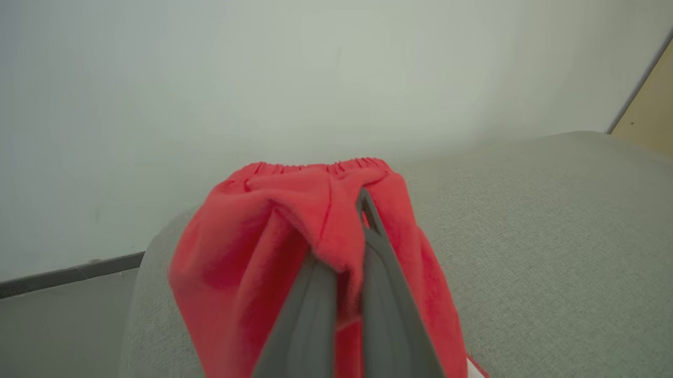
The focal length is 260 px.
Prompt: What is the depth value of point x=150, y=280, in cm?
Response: Maybe 25.9 centimeters.

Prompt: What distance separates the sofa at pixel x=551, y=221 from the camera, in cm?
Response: Around 32.8 centimeters.

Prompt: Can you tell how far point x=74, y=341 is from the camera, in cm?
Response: About 55.5 centimeters.

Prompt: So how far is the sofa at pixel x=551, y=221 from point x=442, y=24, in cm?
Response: Straight line: 44.9 centimeters.

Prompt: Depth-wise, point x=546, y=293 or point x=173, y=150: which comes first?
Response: Point x=546, y=293 is nearer.

